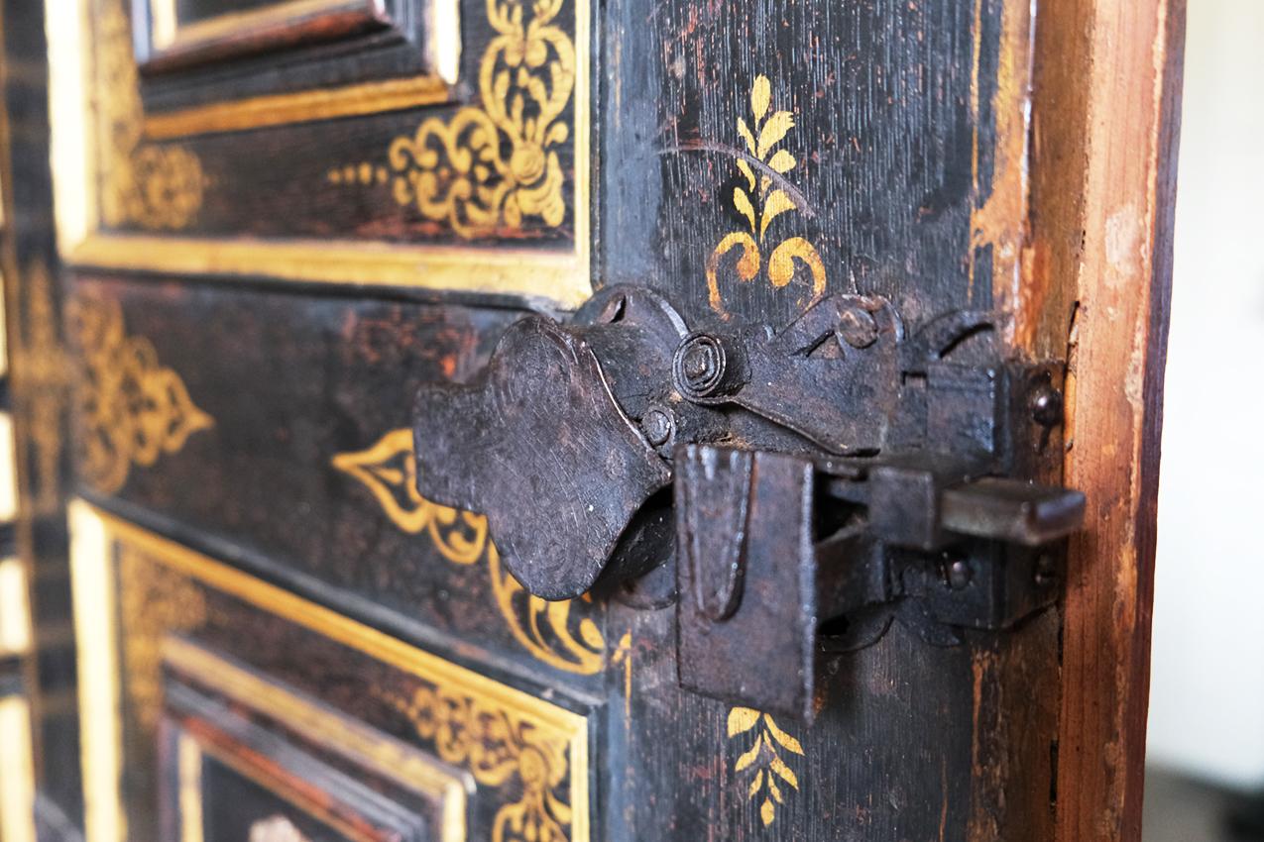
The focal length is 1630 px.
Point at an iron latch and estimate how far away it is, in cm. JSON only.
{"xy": [763, 478], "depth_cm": 47.2}
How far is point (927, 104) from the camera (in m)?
0.48
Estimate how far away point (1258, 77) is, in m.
0.58
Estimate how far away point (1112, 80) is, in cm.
48.4
